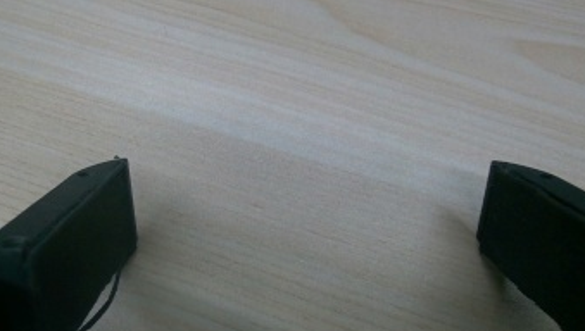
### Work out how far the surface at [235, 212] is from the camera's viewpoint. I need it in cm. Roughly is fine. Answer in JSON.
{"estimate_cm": 10}

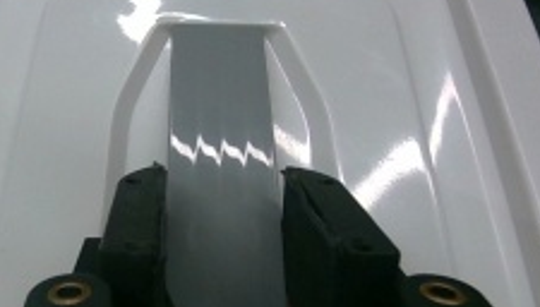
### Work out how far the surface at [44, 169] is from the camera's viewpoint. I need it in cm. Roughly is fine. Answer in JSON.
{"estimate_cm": 12}

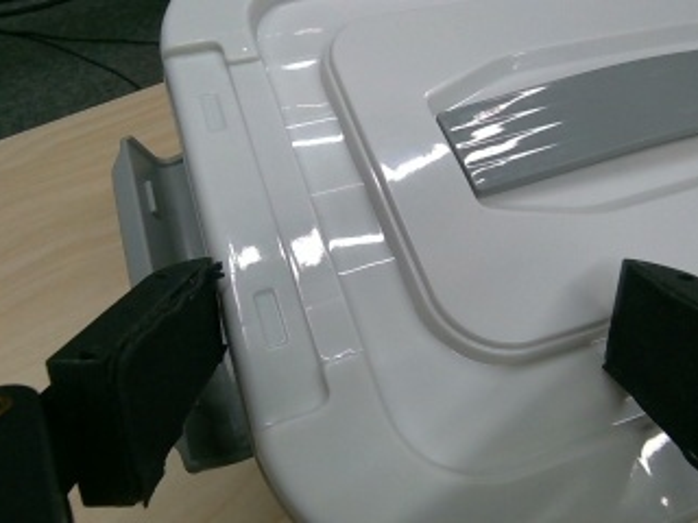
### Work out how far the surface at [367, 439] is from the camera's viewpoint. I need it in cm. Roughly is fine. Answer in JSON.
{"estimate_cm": 9}

